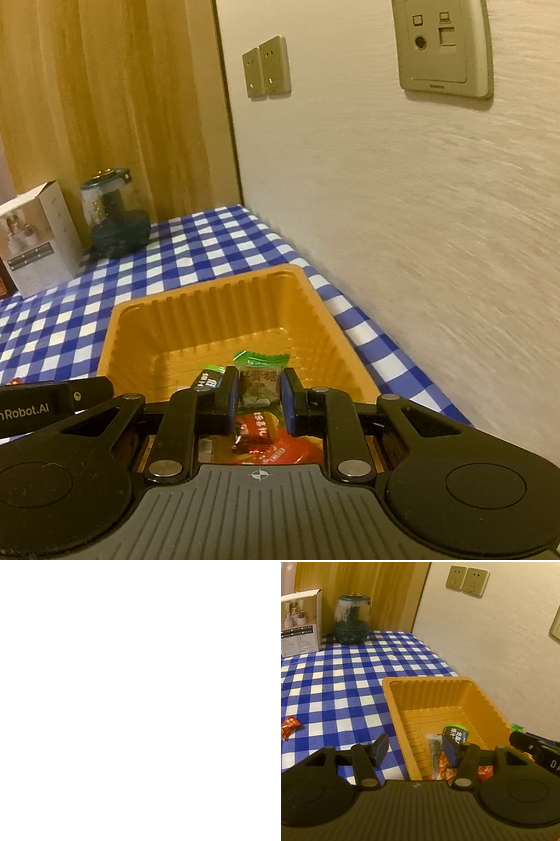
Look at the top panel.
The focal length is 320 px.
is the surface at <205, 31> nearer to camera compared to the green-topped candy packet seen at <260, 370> No.
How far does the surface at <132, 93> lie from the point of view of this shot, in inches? 21.0 in.
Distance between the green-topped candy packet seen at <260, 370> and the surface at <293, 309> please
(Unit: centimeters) 20.5 cm.
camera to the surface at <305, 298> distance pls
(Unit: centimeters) 30.7 cm.
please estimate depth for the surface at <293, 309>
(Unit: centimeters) 33.9 cm.
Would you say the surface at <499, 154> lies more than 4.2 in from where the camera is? Yes.
